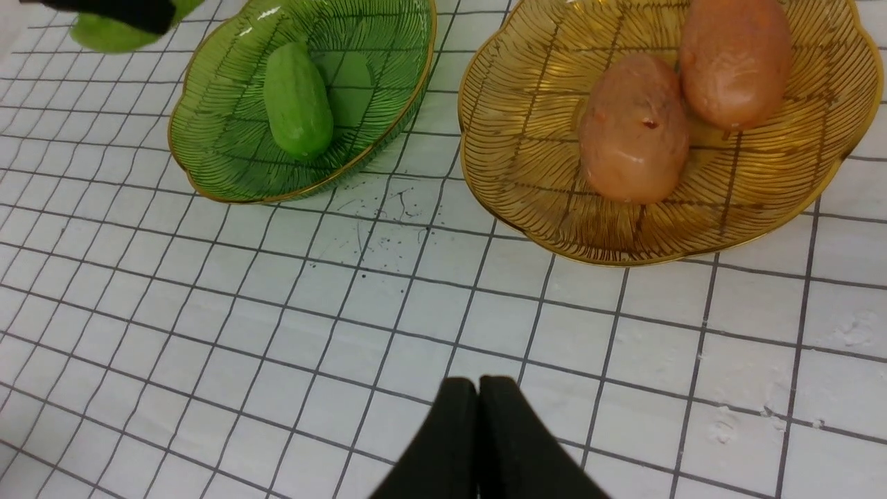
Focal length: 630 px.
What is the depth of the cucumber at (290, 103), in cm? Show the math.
True span ≈ 5.0 cm
Opposite edges: (266, 110), (326, 94)
Apparent span = √((326 - 266)² + (110 - 94)²) = 62 px
Distance from the camera = focal length × true span / apparent span = 630 × 5.0 / 62 = 50.8 cm
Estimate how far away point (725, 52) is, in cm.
35.5
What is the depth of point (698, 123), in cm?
40.9
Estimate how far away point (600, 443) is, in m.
0.350
